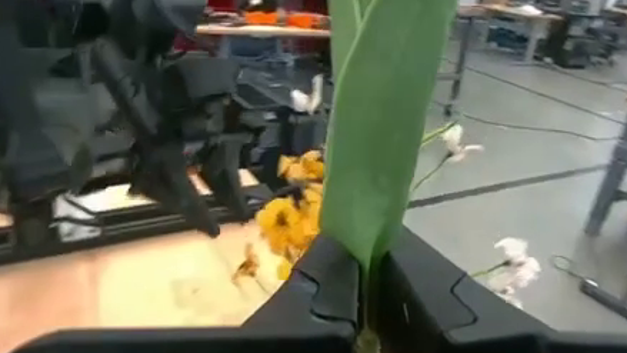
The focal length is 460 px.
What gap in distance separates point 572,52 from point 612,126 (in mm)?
1801

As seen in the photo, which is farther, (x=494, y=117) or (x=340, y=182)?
(x=494, y=117)

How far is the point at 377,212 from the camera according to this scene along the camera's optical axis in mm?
86

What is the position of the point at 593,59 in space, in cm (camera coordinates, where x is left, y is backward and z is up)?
(-362.3, -576.5, 151.5)

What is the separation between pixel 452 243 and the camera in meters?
2.424

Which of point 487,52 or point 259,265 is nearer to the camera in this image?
point 259,265

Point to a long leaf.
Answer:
[364, 276]

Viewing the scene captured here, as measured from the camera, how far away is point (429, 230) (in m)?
2.512

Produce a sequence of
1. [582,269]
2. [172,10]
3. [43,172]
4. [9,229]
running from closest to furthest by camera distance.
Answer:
[172,10], [43,172], [9,229], [582,269]

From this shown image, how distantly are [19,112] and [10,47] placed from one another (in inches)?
3.16

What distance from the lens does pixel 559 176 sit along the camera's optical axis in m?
3.351

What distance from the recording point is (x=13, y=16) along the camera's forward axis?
557 mm

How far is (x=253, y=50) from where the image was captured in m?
3.892

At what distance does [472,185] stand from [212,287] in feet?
8.773

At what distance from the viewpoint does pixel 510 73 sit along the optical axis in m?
6.022

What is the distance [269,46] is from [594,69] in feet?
14.424

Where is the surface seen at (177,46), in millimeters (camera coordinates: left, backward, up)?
(119, -401, 114)

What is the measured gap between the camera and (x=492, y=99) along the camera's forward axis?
498.8cm
